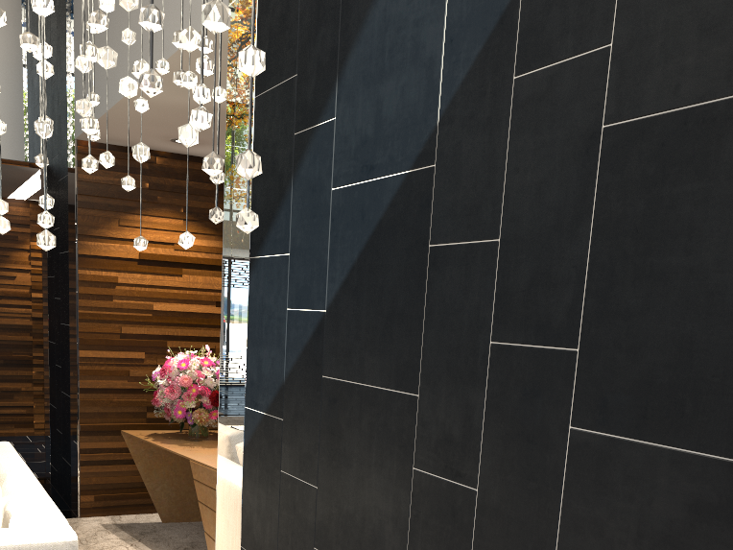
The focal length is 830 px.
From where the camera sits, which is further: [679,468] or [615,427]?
[615,427]

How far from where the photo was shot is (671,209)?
4.87ft

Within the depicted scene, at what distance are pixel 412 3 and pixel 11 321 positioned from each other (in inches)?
350

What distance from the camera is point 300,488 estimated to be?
268 cm

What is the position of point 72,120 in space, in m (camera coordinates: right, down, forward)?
(-2.13, -1.08, 6.38)

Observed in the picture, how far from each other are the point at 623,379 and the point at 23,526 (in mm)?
2931

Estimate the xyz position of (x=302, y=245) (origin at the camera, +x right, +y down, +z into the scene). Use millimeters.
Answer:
(-207, -90, 2778)

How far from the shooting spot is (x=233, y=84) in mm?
3412

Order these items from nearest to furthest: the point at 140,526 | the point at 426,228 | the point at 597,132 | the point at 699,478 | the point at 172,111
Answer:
the point at 699,478
the point at 597,132
the point at 426,228
the point at 172,111
the point at 140,526

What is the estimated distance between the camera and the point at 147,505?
6405 mm

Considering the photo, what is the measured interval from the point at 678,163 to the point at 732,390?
40 centimetres

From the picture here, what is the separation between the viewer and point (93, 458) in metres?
6.21

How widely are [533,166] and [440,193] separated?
1.10 feet

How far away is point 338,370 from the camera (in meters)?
2.50

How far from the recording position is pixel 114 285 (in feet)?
20.9

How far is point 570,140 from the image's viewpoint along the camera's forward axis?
1.72m

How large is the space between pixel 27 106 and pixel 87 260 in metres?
1.89

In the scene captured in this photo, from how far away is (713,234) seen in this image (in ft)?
4.59

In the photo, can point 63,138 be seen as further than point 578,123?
Yes

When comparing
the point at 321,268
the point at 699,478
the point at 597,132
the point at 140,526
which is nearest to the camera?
the point at 699,478

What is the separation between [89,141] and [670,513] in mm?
1584

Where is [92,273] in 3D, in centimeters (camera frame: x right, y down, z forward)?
(-204, -1, 630)

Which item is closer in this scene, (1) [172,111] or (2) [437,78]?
(2) [437,78]
